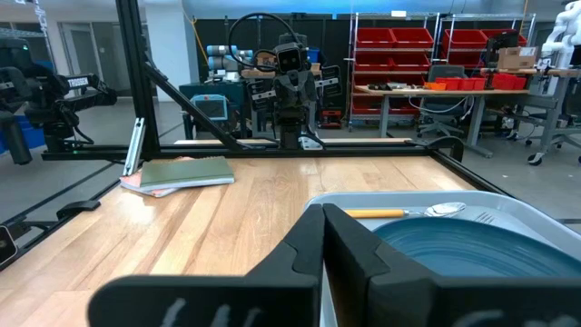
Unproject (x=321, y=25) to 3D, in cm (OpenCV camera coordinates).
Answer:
(38.1, -175.7, 368.4)

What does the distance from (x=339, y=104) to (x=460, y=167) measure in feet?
10.901

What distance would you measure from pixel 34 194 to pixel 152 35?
7.891ft

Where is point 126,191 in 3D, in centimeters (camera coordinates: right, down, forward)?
(-31.0, 4.9, 54.8)

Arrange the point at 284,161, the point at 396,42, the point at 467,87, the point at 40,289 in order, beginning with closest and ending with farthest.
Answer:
the point at 40,289
the point at 284,161
the point at 467,87
the point at 396,42

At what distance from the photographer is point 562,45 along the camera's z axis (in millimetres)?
2557

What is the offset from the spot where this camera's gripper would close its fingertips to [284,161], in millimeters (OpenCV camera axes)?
(-27, -28, 590)

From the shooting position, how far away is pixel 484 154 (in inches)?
123.09

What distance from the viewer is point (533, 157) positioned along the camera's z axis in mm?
2923

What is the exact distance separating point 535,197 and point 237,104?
97.98 inches

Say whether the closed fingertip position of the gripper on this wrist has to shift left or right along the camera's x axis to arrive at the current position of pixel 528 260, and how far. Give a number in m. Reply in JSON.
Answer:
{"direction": "right", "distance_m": 0.257}

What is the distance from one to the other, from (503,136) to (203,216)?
445.4 cm

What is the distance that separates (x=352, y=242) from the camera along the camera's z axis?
73mm

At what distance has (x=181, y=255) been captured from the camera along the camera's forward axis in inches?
14.49

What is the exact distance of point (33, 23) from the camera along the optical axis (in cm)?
368.5

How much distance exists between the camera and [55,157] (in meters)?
0.718

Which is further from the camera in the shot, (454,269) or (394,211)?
(394,211)

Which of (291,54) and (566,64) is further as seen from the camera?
(566,64)

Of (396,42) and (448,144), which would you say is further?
(396,42)

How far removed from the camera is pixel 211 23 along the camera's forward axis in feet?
11.601

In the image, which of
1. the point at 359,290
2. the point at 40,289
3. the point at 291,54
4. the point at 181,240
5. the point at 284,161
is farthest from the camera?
the point at 284,161

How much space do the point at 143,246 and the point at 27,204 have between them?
101.56 inches

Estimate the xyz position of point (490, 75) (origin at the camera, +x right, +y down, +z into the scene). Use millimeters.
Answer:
(2065, -928, 3013)

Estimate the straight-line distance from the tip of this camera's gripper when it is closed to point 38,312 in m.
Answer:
0.335

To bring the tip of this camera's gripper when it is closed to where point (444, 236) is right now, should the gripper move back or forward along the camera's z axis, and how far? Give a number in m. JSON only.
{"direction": "forward", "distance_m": 0.266}

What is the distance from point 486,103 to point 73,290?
4044 mm

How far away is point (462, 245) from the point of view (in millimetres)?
365
